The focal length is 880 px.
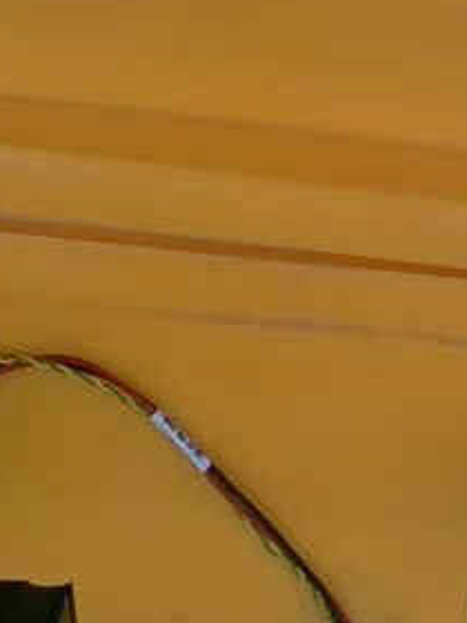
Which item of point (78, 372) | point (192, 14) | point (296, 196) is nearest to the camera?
point (296, 196)

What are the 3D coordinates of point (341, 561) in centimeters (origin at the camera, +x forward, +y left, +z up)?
(28.5, -3.4, -7.7)

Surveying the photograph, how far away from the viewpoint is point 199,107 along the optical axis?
244 mm

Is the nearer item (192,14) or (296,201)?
(296,201)

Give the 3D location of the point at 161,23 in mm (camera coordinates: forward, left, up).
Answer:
(237, 20, 80)

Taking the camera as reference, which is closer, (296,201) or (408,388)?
(296,201)

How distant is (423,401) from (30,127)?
0.141 meters

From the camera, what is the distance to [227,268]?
0.193 m

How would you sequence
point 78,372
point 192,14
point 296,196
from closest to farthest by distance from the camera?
point 296,196, point 192,14, point 78,372

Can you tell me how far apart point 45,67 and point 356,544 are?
0.172m

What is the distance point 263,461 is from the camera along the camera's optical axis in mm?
275

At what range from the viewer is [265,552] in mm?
284

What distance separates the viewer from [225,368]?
26.7 centimetres

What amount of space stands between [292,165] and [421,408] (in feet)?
0.323

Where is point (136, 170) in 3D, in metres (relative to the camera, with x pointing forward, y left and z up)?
(0.189, 0.021, 0.031)

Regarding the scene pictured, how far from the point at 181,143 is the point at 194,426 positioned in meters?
0.094

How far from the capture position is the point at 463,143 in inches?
9.69

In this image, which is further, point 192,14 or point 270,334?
point 270,334

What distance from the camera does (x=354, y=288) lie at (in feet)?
0.637

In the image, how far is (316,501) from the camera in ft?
0.916

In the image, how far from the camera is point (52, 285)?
195mm

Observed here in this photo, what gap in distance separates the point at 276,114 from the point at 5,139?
0.267 ft
